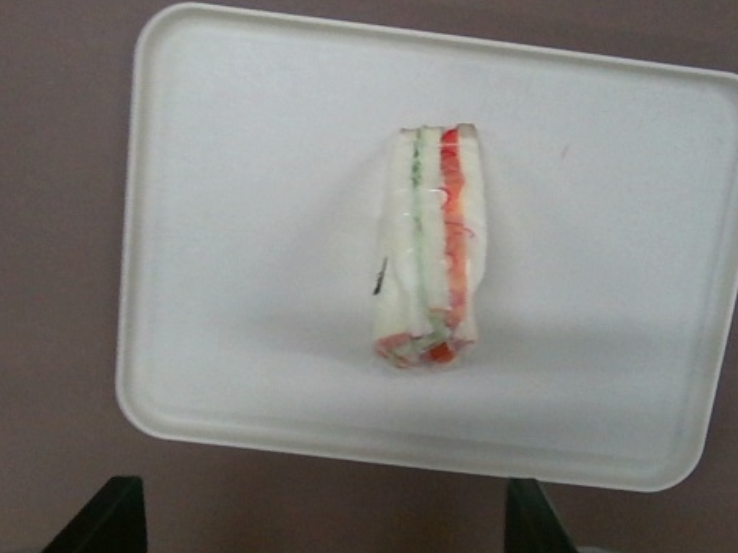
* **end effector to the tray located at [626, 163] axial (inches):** 8.8
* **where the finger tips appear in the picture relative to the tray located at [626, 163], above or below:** below
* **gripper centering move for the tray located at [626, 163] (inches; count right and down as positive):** 6.5, -3.7
